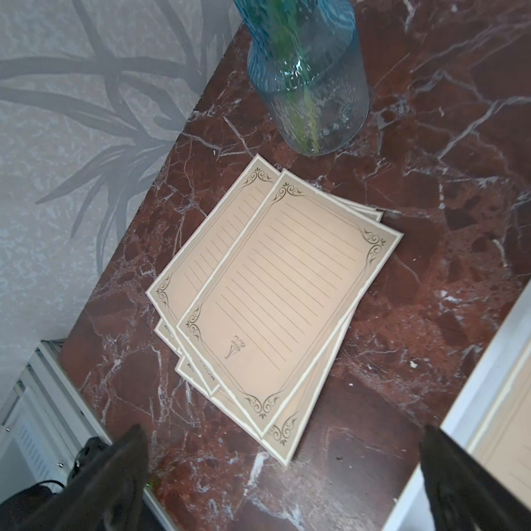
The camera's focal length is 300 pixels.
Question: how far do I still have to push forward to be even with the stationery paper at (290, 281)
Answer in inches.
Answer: 10.1 in

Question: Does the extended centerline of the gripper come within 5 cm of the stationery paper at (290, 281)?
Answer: No

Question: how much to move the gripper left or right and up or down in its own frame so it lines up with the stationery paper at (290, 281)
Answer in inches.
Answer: Right by 0.3 in, then down by 3.5 in

